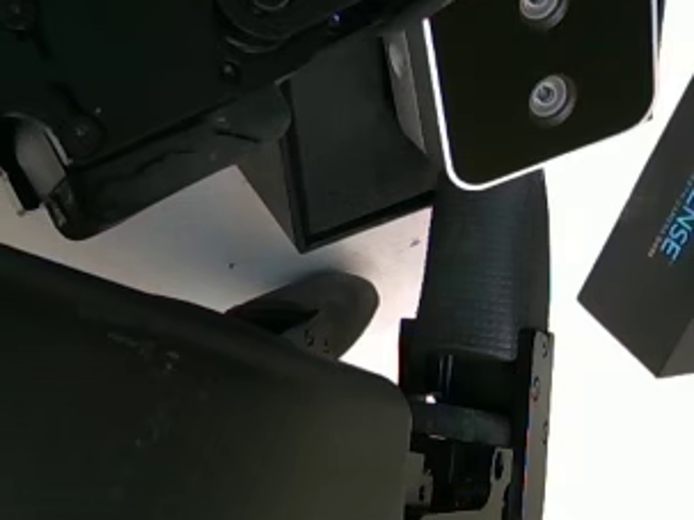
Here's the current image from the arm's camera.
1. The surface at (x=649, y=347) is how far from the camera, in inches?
11.1 in or so.
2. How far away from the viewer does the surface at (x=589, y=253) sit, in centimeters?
Looks like 29.1 cm.
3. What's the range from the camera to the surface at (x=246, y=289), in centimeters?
Depth: 23.2 cm.
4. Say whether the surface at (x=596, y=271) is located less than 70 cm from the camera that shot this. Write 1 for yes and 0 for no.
1
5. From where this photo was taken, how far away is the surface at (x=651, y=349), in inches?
Depth: 11.0 in.
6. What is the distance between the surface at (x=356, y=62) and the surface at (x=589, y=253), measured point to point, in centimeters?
It's about 15.9 cm.
